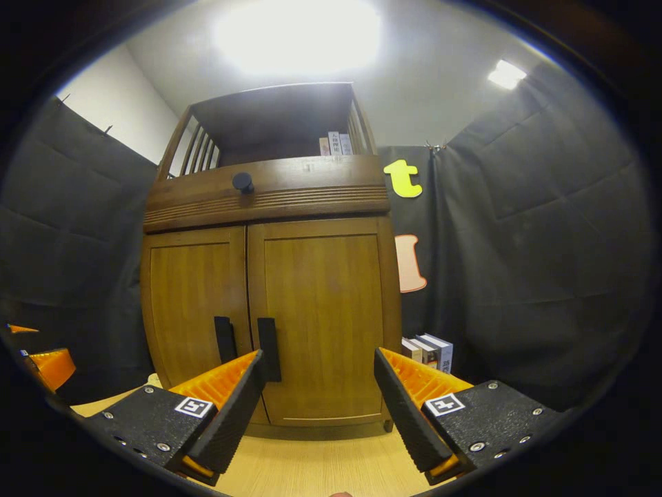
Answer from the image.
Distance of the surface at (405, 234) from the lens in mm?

1082 mm

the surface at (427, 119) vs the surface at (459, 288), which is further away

the surface at (427, 119)

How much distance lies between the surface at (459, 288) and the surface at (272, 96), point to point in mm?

1124 mm

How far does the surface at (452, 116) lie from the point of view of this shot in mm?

1058 mm

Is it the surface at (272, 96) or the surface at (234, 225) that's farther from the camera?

the surface at (272, 96)

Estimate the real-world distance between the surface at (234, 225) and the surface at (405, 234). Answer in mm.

887 mm

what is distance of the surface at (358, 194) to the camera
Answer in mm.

418 mm

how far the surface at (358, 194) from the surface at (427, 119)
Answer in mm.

1414 mm

